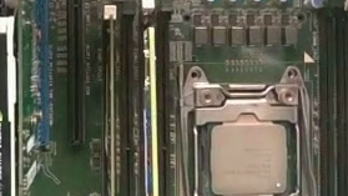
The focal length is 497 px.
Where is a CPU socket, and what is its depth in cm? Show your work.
Position in the image: (248, 165)
Opposite edges: (178, 156), (312, 153)
Size in the image = sqrt((312 - 178)**2 + (156 - 153)**2) = 134 px
True size ~ 7.6 cm
Distance from the camera = focal length * true size / size in the image = 497 * 7.6 / 134 = 28.2 cm
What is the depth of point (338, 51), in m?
0.284
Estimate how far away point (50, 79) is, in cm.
27.6
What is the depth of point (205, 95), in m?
0.277
